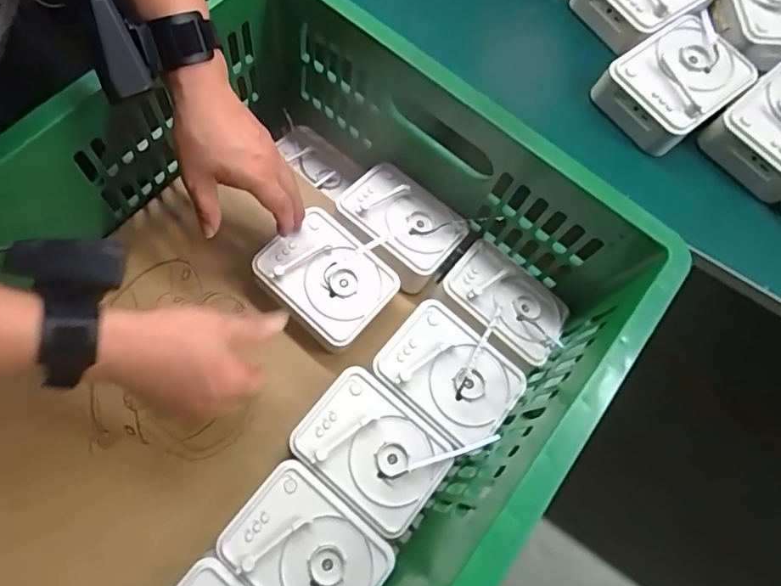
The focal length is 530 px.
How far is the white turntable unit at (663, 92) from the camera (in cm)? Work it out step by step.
Opposite edges: (616, 125), (725, 40)
Real span ≈ 13.8 cm
Apparent span = √((725 - 616)² + (125 - 40)²) = 138 px
Distance from the camera = focal length · real span / apparent span = 530 · 13.8 / 138 = 53.0 cm
